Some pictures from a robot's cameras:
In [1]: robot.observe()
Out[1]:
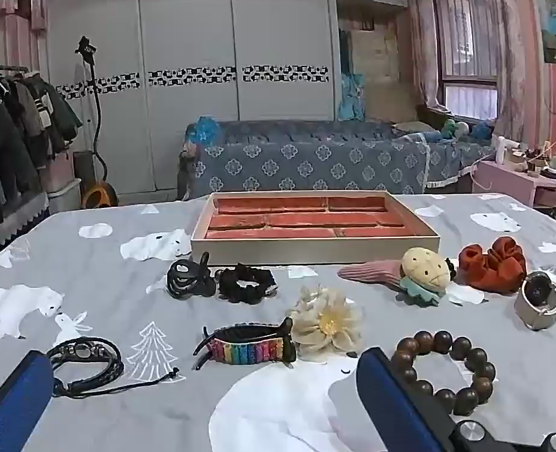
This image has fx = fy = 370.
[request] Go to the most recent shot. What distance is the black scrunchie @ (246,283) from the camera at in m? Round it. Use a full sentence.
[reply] Measured from the camera, the black scrunchie @ (246,283) is 0.43 m away.
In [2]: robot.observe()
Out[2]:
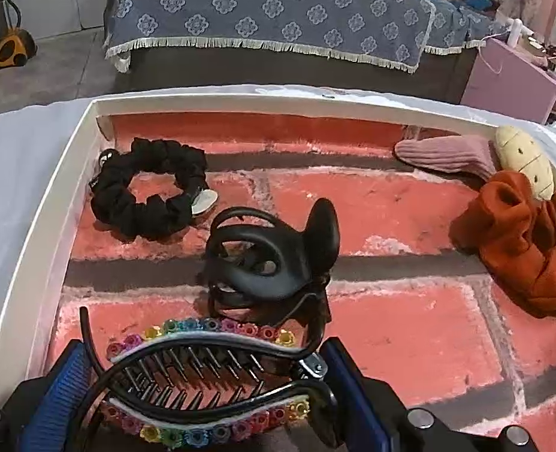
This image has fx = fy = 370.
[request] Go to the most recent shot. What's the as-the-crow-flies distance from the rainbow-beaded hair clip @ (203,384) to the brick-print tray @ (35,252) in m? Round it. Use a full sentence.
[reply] The direct distance between the rainbow-beaded hair clip @ (203,384) and the brick-print tray @ (35,252) works out to 0.08 m.
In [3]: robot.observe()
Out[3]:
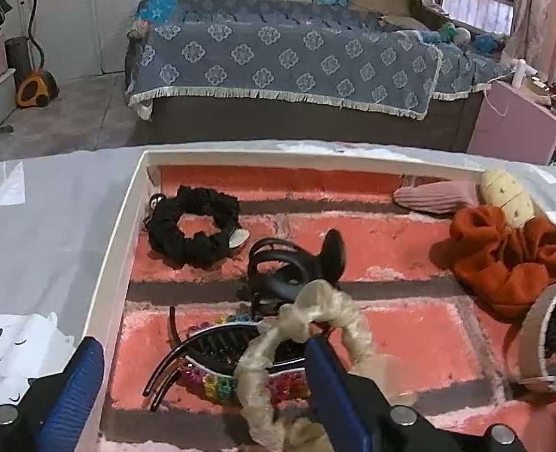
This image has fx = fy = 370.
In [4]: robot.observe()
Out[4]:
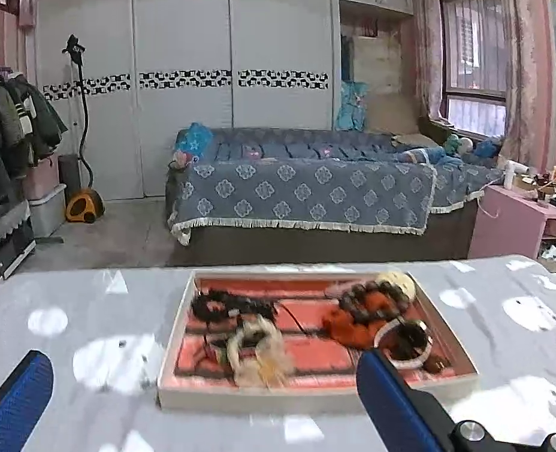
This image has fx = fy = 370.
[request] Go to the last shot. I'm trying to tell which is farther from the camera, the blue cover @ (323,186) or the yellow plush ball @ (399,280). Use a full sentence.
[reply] For the blue cover @ (323,186) versus the yellow plush ball @ (399,280), the deeper object is the blue cover.
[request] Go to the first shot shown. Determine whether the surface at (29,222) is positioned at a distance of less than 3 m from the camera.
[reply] Yes.
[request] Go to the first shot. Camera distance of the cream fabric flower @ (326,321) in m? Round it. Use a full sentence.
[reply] The distance between the lens and the cream fabric flower @ (326,321) is 0.31 m.
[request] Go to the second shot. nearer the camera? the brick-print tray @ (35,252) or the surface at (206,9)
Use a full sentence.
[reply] Of the brick-print tray @ (35,252) and the surface at (206,9), the camera is closer to the brick-print tray @ (35,252).
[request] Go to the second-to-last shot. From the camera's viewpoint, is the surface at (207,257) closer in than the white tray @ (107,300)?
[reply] No.
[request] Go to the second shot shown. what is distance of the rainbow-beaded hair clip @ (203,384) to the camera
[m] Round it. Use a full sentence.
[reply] The z-distance from the camera to the rainbow-beaded hair clip @ (203,384) is 0.11 m.
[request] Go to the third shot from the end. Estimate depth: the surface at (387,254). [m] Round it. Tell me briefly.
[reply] The surface at (387,254) is at a depth of 0.18 m.
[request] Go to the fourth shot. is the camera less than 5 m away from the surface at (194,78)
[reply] Yes.
